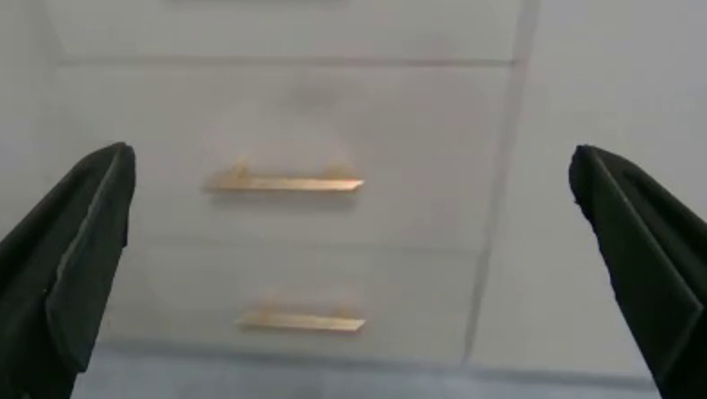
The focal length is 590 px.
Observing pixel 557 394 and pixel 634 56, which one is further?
pixel 557 394

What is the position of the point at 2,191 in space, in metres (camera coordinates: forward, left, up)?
(0.647, 0.404, 0.009)

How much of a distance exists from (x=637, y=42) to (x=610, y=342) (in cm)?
43.3

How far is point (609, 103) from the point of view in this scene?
0.505 meters

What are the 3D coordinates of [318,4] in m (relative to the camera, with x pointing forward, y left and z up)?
(0.454, 0.028, 0.153)

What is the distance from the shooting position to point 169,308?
2.590 feet

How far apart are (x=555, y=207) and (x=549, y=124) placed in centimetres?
10.7

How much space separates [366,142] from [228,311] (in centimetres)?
35.4

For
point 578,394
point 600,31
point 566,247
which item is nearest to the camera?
point 600,31

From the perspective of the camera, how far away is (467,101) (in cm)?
51.2

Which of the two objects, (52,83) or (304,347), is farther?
(304,347)

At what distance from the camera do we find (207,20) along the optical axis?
0.471 metres

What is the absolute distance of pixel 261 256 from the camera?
68.9 cm

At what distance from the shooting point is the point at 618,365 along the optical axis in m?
0.803

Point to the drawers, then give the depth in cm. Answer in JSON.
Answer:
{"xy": [279, 105], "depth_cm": 52.9}

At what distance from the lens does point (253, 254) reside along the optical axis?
0.688m

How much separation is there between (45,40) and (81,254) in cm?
47.5

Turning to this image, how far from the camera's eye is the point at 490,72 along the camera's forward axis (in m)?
0.489
